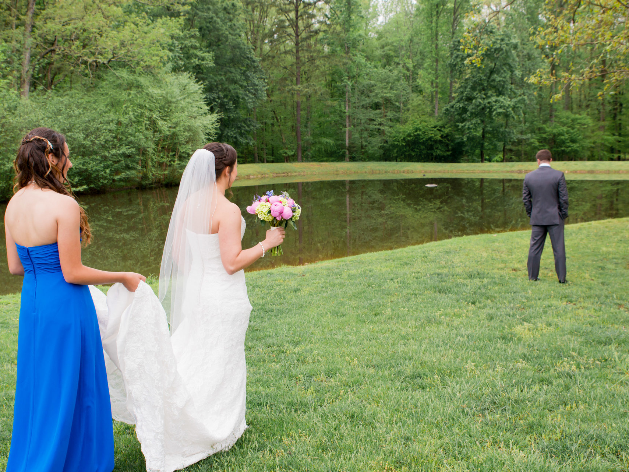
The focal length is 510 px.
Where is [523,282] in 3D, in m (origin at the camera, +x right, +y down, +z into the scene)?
(3.73, 0.84, 9.45)

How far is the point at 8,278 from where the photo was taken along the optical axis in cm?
1303

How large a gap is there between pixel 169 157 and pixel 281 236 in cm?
3339

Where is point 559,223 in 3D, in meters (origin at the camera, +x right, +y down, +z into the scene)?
(4.32, -0.21, 9.40)

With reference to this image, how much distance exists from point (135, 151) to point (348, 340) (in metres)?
30.4

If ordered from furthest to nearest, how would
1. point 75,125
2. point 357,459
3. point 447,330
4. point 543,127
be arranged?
point 543,127 > point 75,125 > point 447,330 > point 357,459

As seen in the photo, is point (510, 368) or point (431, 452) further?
point (510, 368)

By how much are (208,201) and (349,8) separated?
5226 centimetres

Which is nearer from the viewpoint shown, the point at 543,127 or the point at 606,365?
the point at 606,365

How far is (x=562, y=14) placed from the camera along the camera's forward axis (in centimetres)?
1090

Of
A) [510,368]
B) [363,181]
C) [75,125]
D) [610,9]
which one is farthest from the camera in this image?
[363,181]

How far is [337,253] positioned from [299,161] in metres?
37.7

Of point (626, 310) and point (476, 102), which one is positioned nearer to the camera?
point (626, 310)

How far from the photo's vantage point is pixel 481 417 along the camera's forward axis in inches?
169

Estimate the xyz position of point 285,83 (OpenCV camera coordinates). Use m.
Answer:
(-3.05, -15.77, 53.52)

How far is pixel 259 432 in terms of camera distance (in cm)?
410

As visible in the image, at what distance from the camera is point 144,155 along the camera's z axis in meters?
34.6

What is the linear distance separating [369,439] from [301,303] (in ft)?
15.2

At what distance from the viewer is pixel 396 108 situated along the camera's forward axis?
55.9 meters

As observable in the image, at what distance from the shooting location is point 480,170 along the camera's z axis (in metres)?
46.5

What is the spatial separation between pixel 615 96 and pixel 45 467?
59.7 metres

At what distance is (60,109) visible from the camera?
29291 millimetres

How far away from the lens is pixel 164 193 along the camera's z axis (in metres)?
33.4
